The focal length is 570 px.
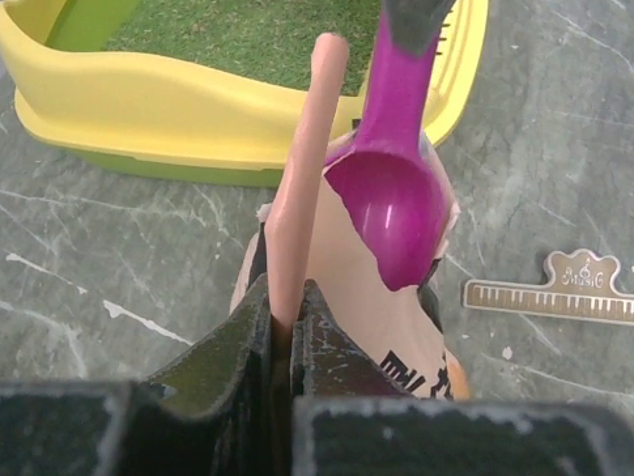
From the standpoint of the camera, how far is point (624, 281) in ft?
1.247

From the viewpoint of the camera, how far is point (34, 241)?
493mm

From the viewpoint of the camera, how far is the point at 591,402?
353 mm

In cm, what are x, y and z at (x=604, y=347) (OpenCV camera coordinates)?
(18.6, 7.0, 36.5)

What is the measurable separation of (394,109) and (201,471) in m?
0.177

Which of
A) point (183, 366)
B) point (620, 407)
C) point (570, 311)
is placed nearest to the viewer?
point (183, 366)

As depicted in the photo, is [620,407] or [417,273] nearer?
[417,273]

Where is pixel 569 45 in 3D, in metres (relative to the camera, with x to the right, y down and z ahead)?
(0.214, -0.164, 0.472)

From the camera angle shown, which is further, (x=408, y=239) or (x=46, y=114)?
(x=46, y=114)

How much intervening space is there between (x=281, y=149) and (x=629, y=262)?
0.249 m

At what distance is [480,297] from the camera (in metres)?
0.388

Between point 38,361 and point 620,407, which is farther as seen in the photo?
point 38,361

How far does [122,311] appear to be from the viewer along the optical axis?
0.446 m

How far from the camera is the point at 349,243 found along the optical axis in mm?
172

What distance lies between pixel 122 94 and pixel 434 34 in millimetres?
249

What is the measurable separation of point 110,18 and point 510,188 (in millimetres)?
410

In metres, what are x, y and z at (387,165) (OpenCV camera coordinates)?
(0.028, -0.028, 0.221)

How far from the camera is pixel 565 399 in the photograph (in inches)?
14.03

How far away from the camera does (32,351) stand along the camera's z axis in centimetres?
44.6

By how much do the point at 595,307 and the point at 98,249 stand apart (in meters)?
0.384

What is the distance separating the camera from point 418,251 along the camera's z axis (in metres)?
0.228

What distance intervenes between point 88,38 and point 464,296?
41.4 centimetres

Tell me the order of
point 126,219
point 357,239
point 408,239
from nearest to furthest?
point 357,239, point 408,239, point 126,219
